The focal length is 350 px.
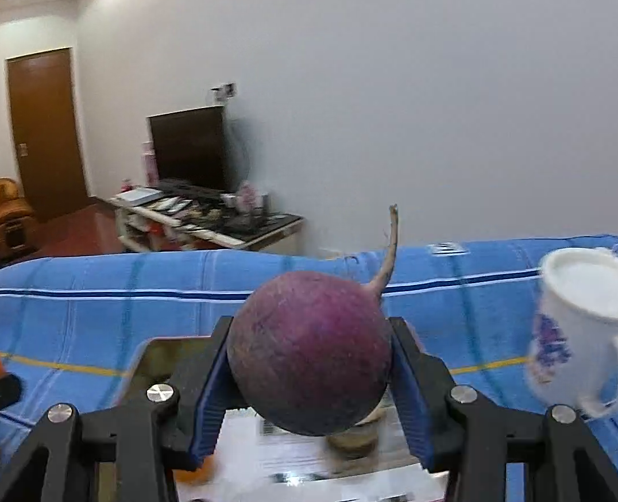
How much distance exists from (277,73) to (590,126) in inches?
50.24

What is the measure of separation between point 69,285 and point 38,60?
4493 millimetres

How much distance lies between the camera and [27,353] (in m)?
0.27

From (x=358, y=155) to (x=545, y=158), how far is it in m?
0.71

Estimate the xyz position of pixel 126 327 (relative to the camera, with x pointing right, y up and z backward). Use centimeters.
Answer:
(-16.8, -7.2, -29.0)

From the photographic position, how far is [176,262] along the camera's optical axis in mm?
325

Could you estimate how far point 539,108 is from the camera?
2.770ft

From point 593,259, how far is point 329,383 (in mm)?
249

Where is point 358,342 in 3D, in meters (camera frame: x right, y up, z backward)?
(0.012, -0.022, -0.084)

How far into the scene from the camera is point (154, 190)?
2168 mm

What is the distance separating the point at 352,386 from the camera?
8.2cm

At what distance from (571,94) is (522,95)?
167 mm

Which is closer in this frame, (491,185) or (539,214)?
(539,214)

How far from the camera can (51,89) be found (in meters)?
3.06

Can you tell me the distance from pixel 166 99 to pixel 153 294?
87.34 inches

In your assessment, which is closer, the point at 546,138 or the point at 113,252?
the point at 546,138

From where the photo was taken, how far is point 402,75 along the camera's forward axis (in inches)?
43.28

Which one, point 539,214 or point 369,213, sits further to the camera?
point 369,213

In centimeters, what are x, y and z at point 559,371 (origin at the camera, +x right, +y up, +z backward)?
(17.2, -8.6, -18.8)

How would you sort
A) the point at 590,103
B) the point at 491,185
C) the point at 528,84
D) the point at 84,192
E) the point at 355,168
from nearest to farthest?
the point at 590,103 → the point at 528,84 → the point at 491,185 → the point at 355,168 → the point at 84,192

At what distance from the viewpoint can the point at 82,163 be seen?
364.0 cm

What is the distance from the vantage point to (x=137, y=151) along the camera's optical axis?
259.1 centimetres

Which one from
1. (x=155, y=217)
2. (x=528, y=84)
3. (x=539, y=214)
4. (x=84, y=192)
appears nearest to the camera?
(x=528, y=84)
